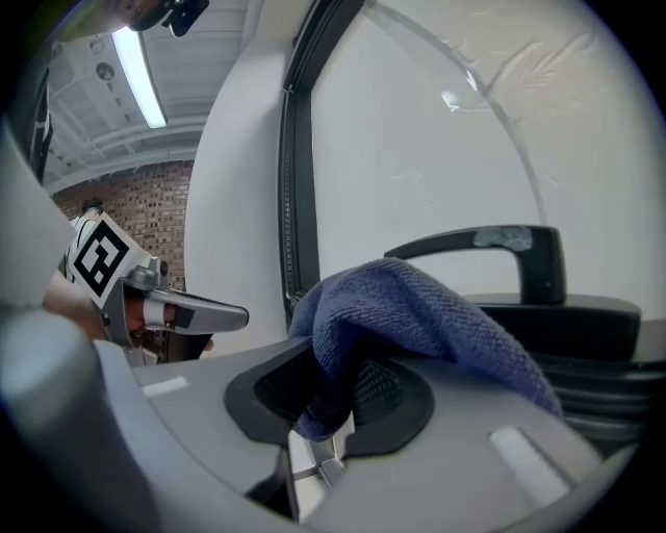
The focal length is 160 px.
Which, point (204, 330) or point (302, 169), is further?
point (302, 169)

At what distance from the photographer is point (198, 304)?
119 mm

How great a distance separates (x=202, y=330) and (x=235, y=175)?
47.6 centimetres

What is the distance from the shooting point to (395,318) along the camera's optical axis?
73 mm

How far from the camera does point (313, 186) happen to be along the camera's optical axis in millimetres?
419

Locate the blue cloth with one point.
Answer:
(416, 311)

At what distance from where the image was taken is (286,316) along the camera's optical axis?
450 millimetres

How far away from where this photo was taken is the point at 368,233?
0.788 ft

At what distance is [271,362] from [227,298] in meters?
0.424

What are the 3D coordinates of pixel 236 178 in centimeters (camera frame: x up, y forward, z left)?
(26.1, 40.9, 29.5)

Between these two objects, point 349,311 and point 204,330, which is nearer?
point 349,311

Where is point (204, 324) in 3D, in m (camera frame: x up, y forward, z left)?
(-0.059, 0.122, 0.124)

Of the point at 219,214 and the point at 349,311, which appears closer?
the point at 349,311

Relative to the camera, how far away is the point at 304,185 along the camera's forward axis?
40.8cm

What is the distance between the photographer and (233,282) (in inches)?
15.64

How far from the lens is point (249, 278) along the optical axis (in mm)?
417

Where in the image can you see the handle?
(520,256)

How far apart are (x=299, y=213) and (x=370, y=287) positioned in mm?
365

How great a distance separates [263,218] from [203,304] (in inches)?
14.74
